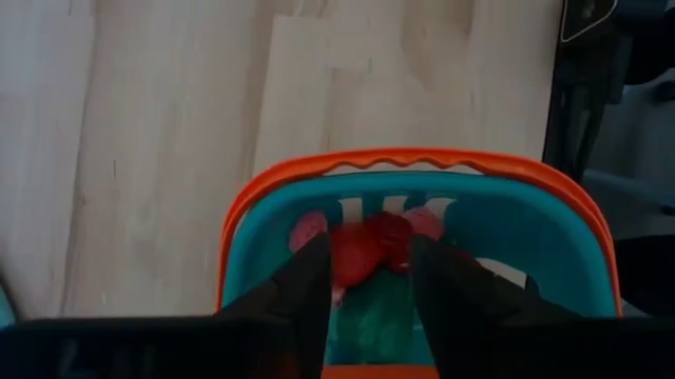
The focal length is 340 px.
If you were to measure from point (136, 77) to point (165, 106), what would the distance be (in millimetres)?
32

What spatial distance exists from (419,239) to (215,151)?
0.191 m

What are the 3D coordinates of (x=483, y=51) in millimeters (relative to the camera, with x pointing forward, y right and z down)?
(231, 98, -97)

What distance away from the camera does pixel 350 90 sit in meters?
0.238

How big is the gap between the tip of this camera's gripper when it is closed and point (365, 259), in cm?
9.6

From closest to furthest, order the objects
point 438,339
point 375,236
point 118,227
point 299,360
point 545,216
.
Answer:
point 299,360 → point 438,339 → point 545,216 → point 375,236 → point 118,227

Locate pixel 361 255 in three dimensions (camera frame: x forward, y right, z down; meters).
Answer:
(0.203, 0.013, 0.037)

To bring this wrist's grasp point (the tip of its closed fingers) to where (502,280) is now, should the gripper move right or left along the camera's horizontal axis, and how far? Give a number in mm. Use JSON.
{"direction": "right", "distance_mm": 24}

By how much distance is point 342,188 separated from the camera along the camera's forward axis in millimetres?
151

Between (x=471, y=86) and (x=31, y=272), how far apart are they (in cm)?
35.5

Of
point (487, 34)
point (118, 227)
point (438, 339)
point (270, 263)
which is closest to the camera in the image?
point (438, 339)

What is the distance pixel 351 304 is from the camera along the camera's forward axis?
20.3cm

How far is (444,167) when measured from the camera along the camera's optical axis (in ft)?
0.505

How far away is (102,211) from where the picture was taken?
255mm

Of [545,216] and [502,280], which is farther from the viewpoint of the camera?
[545,216]

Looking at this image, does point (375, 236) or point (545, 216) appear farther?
point (375, 236)

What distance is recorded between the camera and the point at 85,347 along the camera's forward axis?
0.035 metres

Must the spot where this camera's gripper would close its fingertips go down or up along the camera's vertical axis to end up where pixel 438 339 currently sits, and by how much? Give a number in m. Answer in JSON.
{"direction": "down", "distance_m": 0.017}

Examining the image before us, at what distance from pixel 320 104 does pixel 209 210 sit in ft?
0.362

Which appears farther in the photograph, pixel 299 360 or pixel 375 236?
pixel 375 236

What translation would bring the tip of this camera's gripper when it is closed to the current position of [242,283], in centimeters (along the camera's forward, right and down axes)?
(4.1, -5.3, 2.1)

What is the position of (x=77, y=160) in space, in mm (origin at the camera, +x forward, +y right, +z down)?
(257, -200, -25)

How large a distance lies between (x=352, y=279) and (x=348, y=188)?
0.074 metres

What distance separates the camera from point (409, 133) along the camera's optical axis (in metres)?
0.235

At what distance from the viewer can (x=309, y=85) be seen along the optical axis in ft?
0.791

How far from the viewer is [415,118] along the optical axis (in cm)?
23.4

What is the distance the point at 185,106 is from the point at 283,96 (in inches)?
2.90
